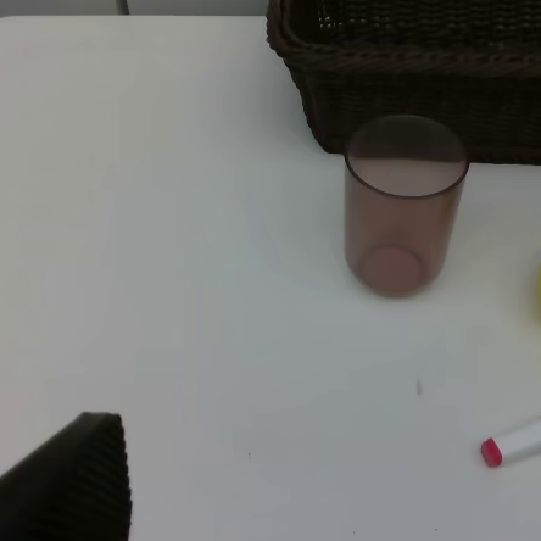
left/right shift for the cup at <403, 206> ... right 3.3 cm
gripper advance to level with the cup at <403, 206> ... 25.9 cm
